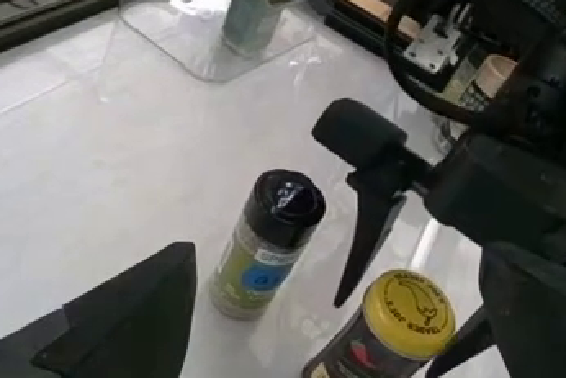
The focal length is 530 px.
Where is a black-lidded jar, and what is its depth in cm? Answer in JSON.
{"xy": [265, 246], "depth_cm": 30.8}
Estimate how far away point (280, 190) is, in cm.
30.7
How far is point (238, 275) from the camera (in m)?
0.334
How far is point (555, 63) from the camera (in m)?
0.240
